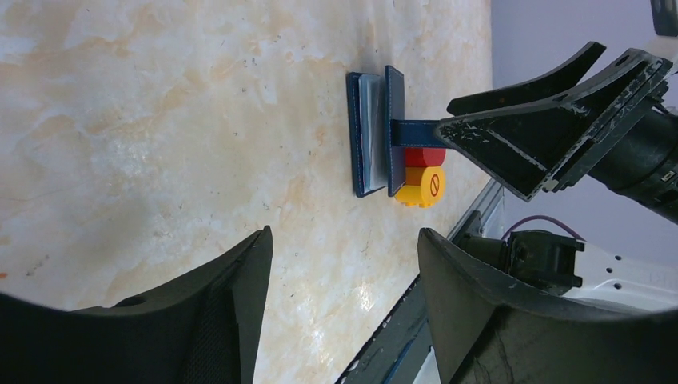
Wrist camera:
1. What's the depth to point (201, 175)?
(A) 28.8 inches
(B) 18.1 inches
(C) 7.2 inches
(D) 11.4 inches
(C) 7.2 inches
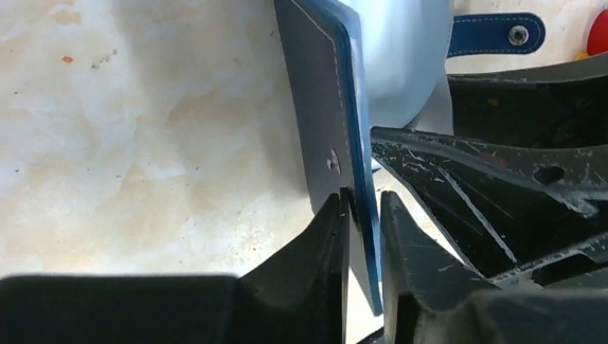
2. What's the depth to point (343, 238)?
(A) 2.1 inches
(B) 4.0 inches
(B) 4.0 inches
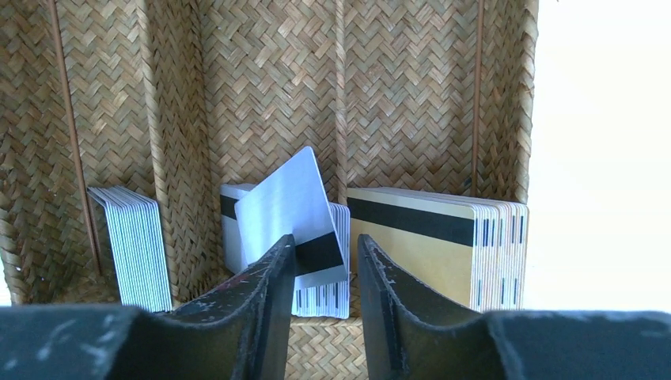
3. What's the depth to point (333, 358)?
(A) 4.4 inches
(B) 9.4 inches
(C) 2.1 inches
(B) 9.4 inches
